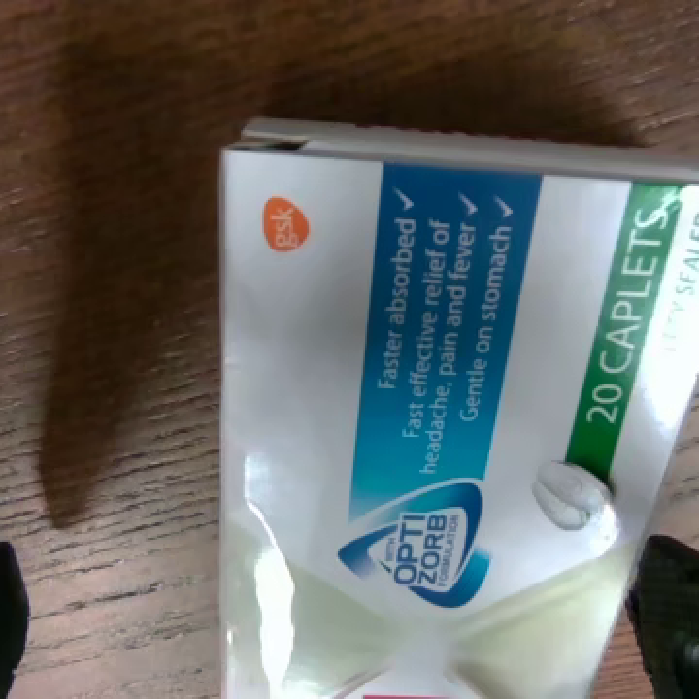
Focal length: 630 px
The Panadol box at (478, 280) lies to the gripper's right.
In gripper coordinates, the vertical delta from the gripper's pointing axis to the Panadol box is 0.052 m up.
